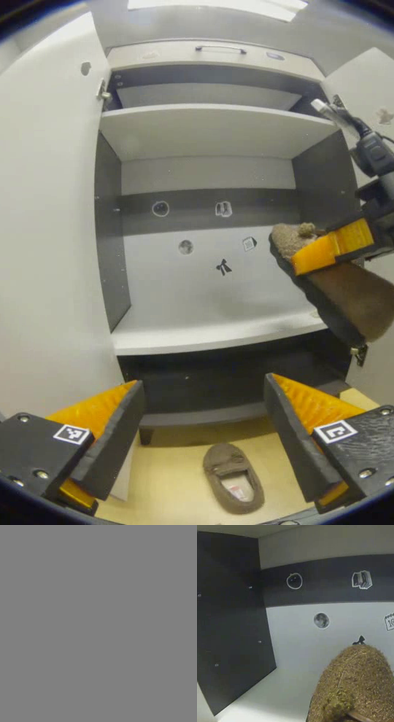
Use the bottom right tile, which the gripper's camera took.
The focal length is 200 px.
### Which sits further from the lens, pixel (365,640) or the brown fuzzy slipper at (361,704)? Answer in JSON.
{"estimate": "pixel (365,640)"}

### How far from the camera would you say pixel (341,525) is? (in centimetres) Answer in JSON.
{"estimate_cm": 39.6}

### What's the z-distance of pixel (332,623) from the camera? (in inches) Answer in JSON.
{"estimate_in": 18.1}

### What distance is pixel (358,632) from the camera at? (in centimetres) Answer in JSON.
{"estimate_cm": 43.2}

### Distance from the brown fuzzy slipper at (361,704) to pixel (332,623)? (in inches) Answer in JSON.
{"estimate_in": 14.0}

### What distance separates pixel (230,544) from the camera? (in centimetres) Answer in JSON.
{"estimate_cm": 41.6}

